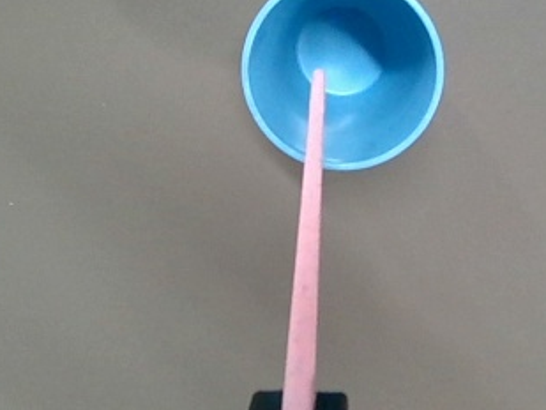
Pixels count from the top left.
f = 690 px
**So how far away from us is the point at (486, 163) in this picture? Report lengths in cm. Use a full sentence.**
From where the picture was taken, the point at (486, 163) is about 37.2 centimeters away.

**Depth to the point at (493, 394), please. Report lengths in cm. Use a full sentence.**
In camera coordinates, the point at (493, 394) has a depth of 41.6 centimeters.

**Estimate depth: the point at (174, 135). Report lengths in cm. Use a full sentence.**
From the viewpoint of this photo, the point at (174, 135) is 38.4 centimeters away.

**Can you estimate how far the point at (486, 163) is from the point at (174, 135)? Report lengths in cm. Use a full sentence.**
As the crow flies, the point at (174, 135) to the point at (486, 163) is 17.4 centimeters.

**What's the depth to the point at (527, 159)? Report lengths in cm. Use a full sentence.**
Seen from the camera, the point at (527, 159) lies at a depth of 37.0 centimeters.

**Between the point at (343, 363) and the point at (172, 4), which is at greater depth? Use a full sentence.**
From the camera's viewpoint, the farther of the point at (343, 363) and the point at (172, 4) is the point at (343, 363).

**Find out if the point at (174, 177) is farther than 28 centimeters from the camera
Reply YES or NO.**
YES

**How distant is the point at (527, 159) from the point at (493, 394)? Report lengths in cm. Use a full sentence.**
Taking depth into account, the point at (493, 394) and the point at (527, 159) are 15.1 centimeters apart.

